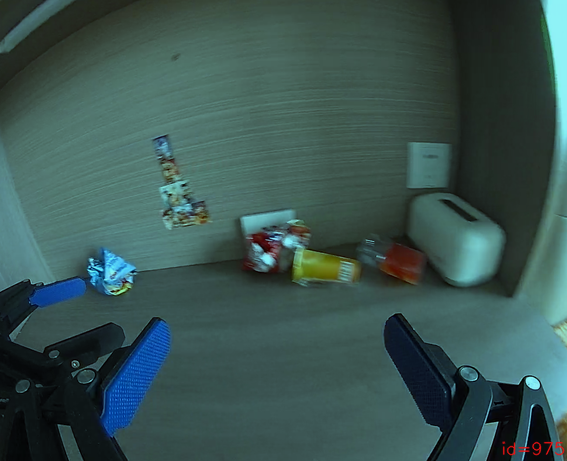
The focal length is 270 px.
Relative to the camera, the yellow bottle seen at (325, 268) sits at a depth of 15 in.
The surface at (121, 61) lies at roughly 12 in from the camera.
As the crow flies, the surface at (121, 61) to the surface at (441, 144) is 22 in.
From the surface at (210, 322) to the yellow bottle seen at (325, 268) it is 7 in.
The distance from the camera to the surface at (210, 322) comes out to 14 in.
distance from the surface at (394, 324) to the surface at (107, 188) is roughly 19 in
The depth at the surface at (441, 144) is 16 in.
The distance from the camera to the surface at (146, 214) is 17 in.
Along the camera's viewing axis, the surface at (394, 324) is 4 in out.
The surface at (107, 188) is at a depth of 15 in.
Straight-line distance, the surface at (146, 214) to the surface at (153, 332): 15 in.
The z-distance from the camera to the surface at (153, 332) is 4 in.
